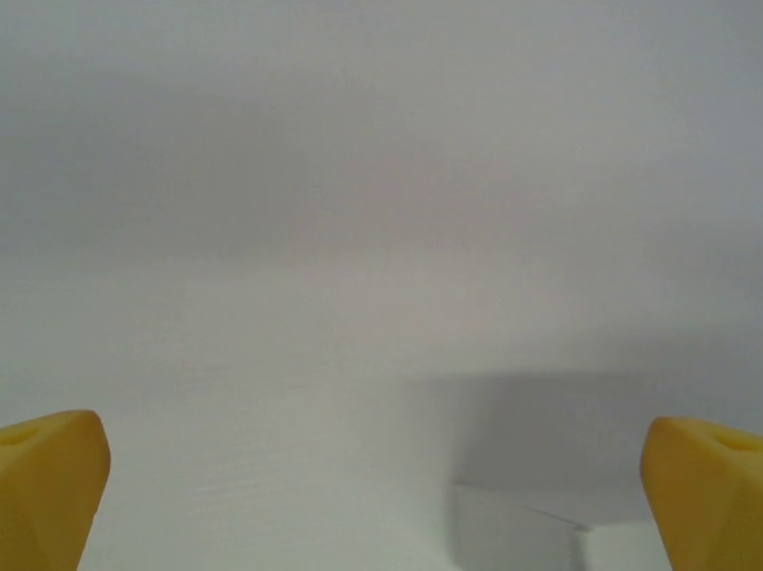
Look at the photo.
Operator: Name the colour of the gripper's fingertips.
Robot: The gripper's fingertips are yellow.
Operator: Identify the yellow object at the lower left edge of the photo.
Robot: It is one of the gripper's fingers.
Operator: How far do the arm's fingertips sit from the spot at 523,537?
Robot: 6.9 inches
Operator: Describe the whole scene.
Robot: Two gripper fingers reach in from the lower left and lower right corners, in front of a plain, pale grey-white surface. Near the bottom, towards the right, there are blurry whitish shapes with a soft grey shadow above them. The rest of the view is mostly empty and out of focus.
